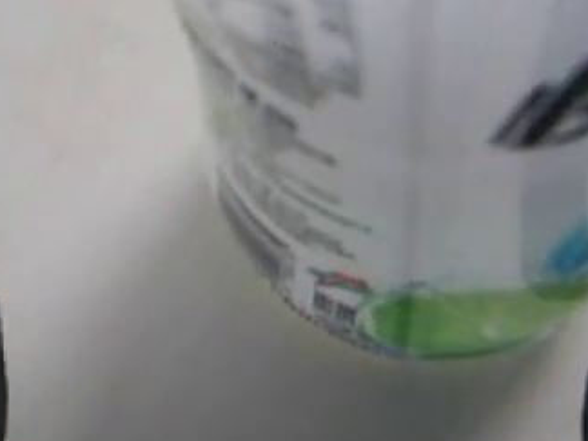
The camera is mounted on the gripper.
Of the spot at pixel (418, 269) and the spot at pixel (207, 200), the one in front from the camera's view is the spot at pixel (418, 269).
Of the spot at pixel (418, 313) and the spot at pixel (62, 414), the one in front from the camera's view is the spot at pixel (418, 313).
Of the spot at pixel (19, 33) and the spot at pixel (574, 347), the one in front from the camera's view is the spot at pixel (574, 347).
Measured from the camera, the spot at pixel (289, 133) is 78 millimetres away.
